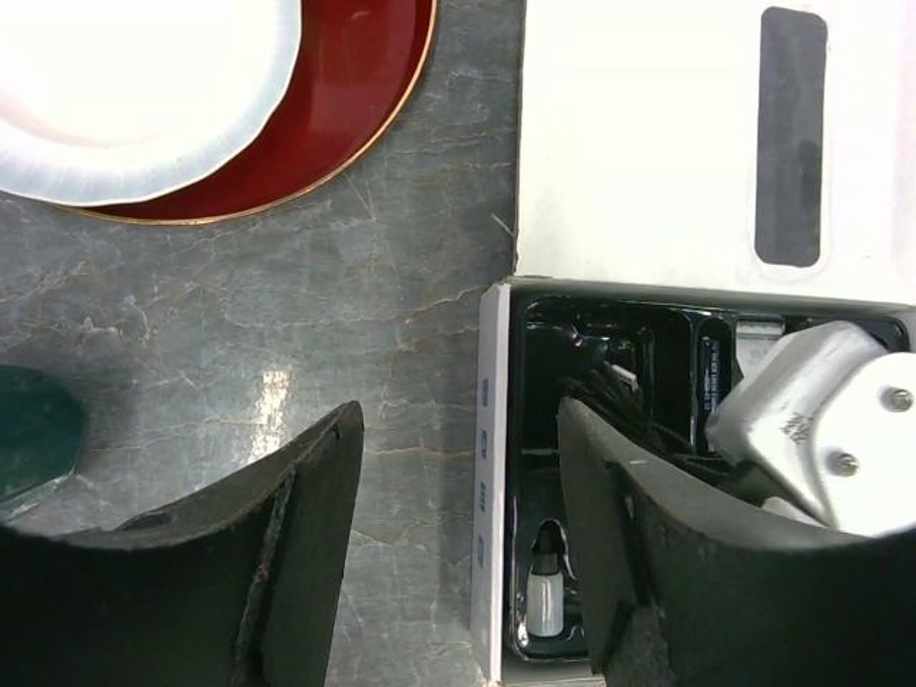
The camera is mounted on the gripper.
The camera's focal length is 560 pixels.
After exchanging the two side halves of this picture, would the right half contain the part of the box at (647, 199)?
No.
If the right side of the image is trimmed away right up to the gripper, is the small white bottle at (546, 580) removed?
Yes.
